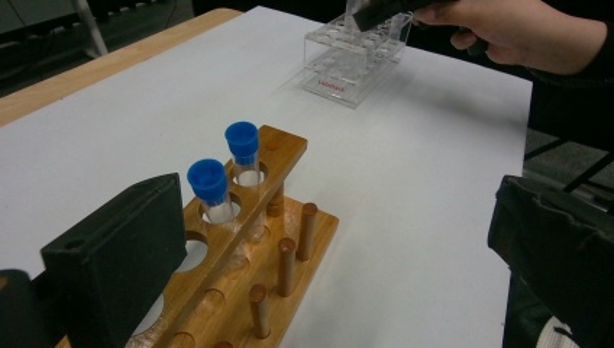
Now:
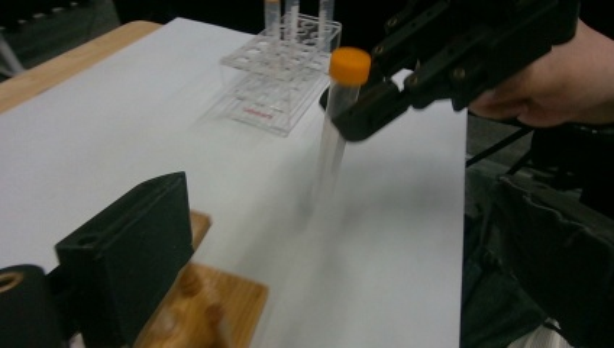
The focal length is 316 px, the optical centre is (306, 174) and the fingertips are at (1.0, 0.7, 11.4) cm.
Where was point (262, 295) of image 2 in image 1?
[334, 224]
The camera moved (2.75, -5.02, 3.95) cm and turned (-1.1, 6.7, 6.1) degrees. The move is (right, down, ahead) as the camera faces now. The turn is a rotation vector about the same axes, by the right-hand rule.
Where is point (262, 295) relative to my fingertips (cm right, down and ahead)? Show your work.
Match in image 1: (334, 224)
Lens distortion: small
With the camera's turn undone = (334, 224) rotated by (1.1, -6.7, -6.1) degrees = (302, 216)
Shift in y = 216 - 295 = -79 px
Pixels from centre = 216 - 174 = 42 px
Depth = (focal length * move down - pixels from centre * move ahead) / shift = (316 * (-5.02) - 42 * 3.95) / (-79) = (-1586.32 - 165.9) / (-79) = -1752.22 / (-79) = 22.2 cm
Right of the camera = (x - centre x) * depth / focal length = (262 - 306) * 22.2 / 316 = -3.1 cm
Down from the camera = (y - centre y) * depth / focal length = (295 - 174) * 22.2 / 316 = 8.5 cm
From the fingertips = (right, down, depth) - fingertips = (-3.1, 8.5, 22.2) - (1.0, 0.7, 11.4) = (-4.1, 7.8, 10.8) cm
Is that point where the fingertips would close? no
